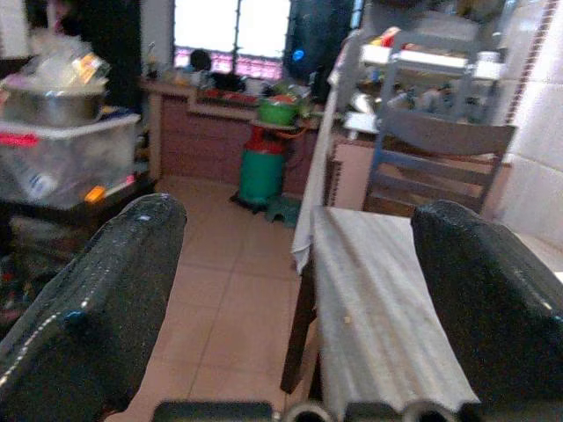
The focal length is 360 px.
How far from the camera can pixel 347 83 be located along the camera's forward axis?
1.146 m

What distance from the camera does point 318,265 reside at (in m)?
0.407

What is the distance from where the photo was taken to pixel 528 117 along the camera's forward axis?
111.0 centimetres

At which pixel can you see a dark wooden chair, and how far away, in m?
[435, 162], 1.075 m

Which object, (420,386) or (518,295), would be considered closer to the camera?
(518,295)

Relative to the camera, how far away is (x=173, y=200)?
0.093 m

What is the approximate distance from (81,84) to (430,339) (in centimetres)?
108.0

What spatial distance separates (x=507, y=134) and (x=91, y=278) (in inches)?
45.13

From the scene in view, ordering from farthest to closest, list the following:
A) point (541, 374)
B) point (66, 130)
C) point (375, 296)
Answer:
point (66, 130) > point (375, 296) > point (541, 374)

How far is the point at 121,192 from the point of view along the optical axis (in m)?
1.216

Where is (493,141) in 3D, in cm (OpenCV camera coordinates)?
(59.0, -17.6, 99.6)

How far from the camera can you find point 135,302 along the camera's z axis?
0.069 meters

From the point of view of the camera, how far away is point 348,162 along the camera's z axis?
46.78 inches

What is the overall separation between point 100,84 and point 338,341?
1056 mm

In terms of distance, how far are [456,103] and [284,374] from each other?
97.8cm

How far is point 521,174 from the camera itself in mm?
1113

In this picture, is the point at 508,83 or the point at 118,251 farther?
the point at 508,83

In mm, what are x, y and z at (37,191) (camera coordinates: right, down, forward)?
(-703, -40, 1035)
